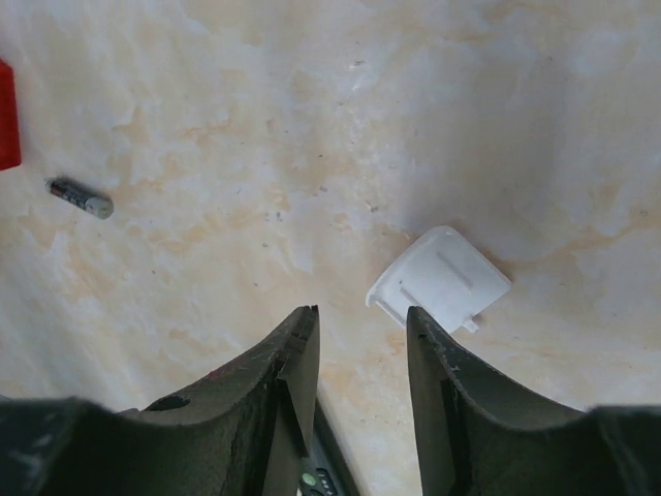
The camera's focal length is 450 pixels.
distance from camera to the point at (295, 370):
10 centimetres
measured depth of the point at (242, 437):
6 centimetres
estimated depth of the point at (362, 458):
25 centimetres
